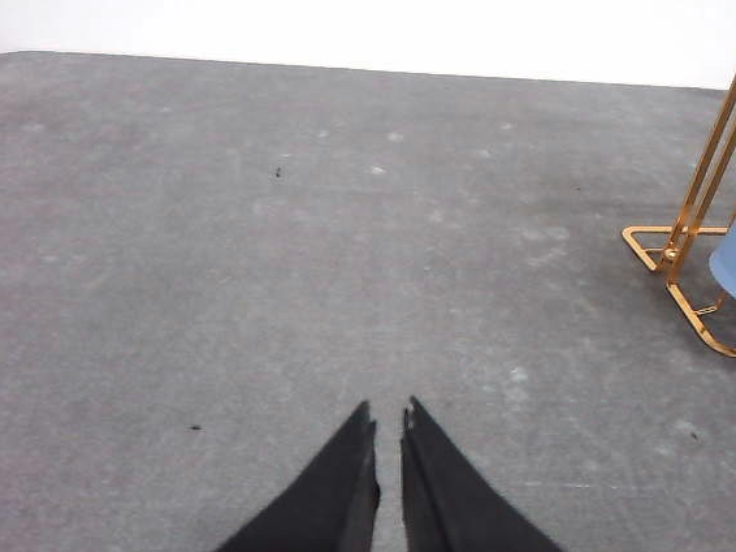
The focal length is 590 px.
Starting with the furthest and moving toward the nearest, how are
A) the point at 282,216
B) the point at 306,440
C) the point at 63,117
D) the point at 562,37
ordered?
the point at 562,37 → the point at 63,117 → the point at 282,216 → the point at 306,440

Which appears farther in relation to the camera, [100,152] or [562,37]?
[562,37]

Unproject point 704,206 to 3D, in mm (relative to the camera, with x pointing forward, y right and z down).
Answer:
(322, 186, -38)

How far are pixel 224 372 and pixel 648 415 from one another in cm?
20.0

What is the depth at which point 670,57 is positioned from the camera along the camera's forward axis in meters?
0.68

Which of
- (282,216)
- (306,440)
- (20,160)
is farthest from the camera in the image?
(20,160)

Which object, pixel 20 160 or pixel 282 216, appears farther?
pixel 20 160

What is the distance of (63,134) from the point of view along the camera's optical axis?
499mm

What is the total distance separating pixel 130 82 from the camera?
612mm

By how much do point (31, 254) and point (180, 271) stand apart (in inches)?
3.48

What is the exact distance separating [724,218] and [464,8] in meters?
0.37

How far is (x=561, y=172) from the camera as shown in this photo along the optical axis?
0.49 m

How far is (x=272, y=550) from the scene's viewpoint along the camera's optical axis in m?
0.07

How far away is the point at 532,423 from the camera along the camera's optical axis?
26.6 centimetres

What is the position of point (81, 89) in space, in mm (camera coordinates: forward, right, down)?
(590, -279, -182)

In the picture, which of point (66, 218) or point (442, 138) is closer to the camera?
point (66, 218)

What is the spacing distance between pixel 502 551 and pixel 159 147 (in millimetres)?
475

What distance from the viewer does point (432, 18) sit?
66.0cm

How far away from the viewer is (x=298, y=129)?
53.7 centimetres

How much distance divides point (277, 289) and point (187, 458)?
0.12m

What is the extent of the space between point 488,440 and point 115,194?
308 millimetres

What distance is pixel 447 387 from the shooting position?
0.923 ft

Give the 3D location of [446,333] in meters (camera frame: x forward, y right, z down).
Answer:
(0.314, 0.042, 0.031)
